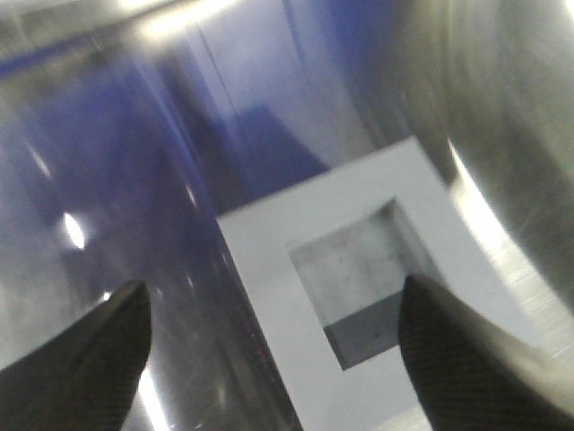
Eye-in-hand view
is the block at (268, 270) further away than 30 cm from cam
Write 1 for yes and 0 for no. 0
